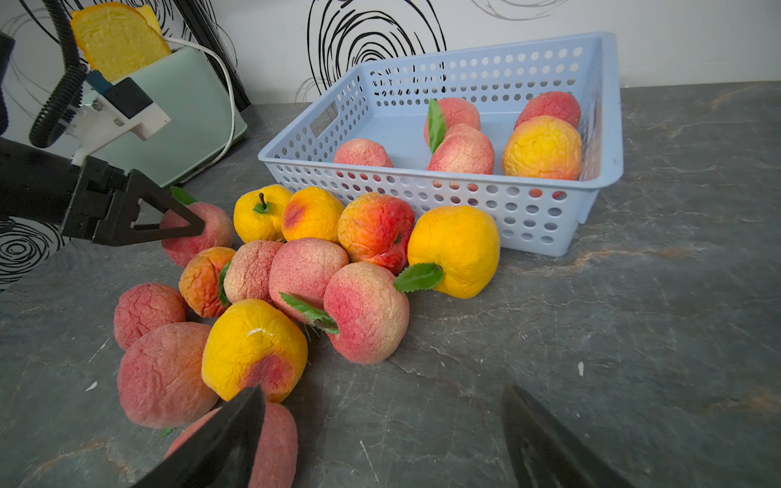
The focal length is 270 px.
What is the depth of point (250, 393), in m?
0.087
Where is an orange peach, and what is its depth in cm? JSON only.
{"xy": [199, 282], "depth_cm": 25.8}
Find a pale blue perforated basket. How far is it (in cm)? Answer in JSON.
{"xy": [375, 104], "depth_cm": 48.0}
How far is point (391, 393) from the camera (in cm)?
20.3
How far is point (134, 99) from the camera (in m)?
0.259
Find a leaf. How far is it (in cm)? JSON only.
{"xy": [421, 277], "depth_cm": 20.5}
